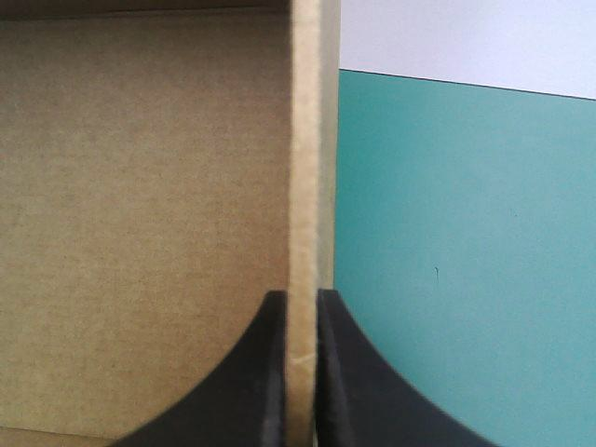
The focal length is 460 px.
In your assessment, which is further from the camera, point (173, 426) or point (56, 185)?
point (56, 185)

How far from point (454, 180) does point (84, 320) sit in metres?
0.36

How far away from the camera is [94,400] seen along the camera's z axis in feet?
0.64

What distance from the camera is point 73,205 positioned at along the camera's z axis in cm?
20.0

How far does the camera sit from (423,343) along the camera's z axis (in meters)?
0.38

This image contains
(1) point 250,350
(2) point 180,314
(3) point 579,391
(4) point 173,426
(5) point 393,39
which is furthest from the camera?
(5) point 393,39

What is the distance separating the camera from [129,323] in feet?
0.64

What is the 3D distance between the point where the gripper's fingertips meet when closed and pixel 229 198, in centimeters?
8.3

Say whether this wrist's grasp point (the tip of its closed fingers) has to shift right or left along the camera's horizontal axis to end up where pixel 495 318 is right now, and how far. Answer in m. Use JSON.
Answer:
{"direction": "right", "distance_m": 0.161}

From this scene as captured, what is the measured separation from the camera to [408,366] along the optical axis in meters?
0.38

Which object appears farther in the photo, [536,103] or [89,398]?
[536,103]

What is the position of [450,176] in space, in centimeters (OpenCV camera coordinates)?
(15.0, -2.5, 45.2)

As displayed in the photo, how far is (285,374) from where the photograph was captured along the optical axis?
0.09 m

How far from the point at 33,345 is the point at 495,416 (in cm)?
31.6

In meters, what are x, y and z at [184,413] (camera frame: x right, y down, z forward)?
(-0.016, 0.031, 0.067)

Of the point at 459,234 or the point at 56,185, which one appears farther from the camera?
the point at 459,234

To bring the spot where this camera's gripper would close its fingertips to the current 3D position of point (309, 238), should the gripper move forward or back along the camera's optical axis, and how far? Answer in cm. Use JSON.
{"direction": "back", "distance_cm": 3.5}

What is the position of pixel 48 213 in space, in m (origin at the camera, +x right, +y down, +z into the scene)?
(-0.108, 0.005, 0.201)

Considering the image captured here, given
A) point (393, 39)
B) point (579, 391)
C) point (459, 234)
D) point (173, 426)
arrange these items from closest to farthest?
1. point (173, 426)
2. point (579, 391)
3. point (459, 234)
4. point (393, 39)

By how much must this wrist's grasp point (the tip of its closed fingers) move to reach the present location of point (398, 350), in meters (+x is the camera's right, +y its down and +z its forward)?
(0.083, 0.092, 0.263)

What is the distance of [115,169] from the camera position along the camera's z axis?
0.20 m

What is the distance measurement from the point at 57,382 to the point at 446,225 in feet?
1.11

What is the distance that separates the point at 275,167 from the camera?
0.19 m

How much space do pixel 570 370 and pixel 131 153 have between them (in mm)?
348

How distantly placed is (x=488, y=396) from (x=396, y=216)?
0.17 metres

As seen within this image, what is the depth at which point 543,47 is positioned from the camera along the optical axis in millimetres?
496
